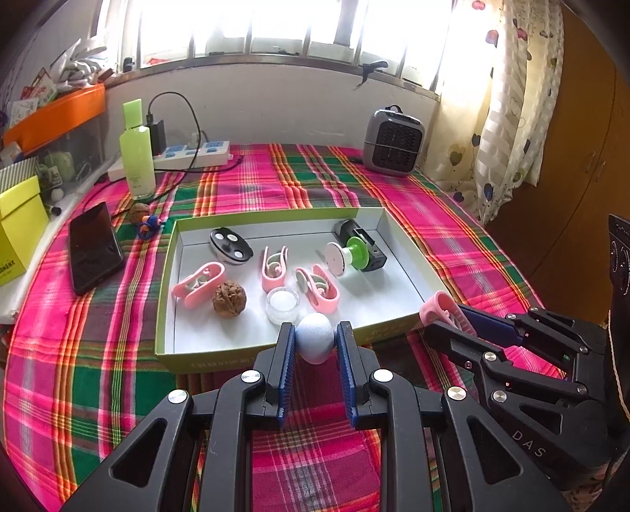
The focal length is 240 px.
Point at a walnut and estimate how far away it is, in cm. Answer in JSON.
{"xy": [230, 299], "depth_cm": 17.7}
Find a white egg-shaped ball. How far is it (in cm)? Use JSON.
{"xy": [314, 333], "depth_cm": 11.0}
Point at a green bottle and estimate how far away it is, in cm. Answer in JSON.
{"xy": [136, 155], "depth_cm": 24.7}
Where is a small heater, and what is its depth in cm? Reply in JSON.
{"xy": [394, 137], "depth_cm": 39.9}
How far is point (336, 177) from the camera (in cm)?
40.7
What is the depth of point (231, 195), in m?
0.317
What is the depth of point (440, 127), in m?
0.596
